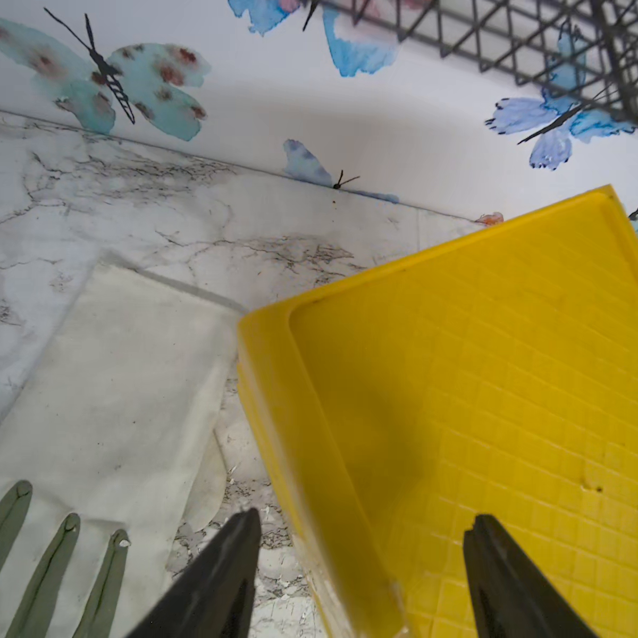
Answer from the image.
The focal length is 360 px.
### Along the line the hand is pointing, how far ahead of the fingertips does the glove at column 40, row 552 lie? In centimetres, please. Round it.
The approach-axis offset between the TCP and the glove at column 40, row 552 is 9 centimetres.

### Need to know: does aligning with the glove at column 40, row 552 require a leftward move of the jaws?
Yes

